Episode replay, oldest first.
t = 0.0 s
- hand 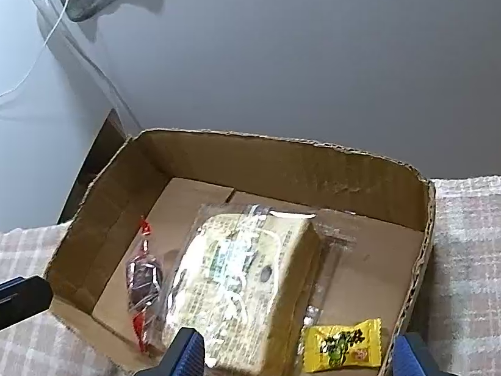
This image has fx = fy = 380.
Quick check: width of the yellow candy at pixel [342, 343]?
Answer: 1.0 in wide.
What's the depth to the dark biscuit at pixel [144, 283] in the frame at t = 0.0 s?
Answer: Depth: 9.7 in.
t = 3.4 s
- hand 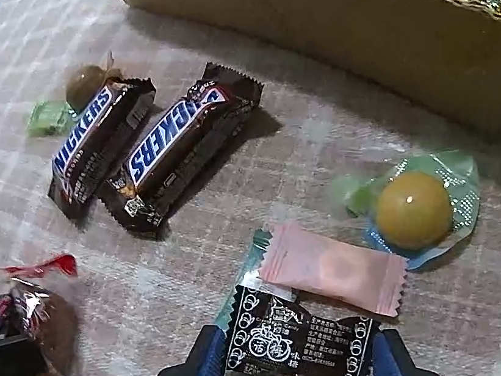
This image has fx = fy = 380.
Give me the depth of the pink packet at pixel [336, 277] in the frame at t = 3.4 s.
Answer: Estimated at 4.9 in.
